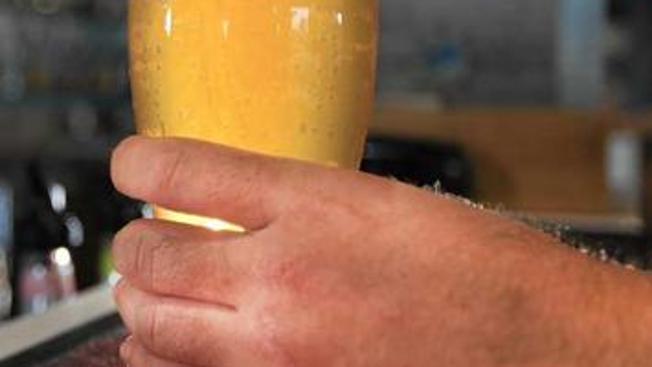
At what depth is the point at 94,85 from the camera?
658 cm

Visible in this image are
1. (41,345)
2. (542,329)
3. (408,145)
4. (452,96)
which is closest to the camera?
(542,329)

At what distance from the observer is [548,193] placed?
2.53 meters

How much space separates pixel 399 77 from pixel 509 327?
225 cm

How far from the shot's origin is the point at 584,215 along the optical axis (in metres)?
2.21

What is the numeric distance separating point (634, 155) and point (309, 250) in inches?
147

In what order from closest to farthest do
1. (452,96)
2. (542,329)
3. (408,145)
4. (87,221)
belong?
1. (542,329)
2. (87,221)
3. (408,145)
4. (452,96)

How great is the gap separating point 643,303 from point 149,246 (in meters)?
0.25

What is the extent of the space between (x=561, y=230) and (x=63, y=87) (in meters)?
5.90

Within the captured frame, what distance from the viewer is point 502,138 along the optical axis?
2515mm

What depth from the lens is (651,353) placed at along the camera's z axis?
1.67 feet

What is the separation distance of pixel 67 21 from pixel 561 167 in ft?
14.4

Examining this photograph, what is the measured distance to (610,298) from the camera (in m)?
0.52

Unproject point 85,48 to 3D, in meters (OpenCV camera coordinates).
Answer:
(-1.43, -0.80, 6.50)

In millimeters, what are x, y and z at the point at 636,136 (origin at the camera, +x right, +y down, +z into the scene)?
(1286, -193, 4567)

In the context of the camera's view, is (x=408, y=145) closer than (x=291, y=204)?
No

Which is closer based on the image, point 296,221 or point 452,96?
point 296,221

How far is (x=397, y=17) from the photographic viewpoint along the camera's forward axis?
2746 mm

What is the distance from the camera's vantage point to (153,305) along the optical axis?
0.56 m

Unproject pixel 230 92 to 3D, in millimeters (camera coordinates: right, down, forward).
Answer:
(-60, -57, 690)

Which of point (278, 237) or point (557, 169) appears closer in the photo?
point (278, 237)

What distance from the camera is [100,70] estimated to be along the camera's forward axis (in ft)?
21.8

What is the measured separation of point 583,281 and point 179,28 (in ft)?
1.02
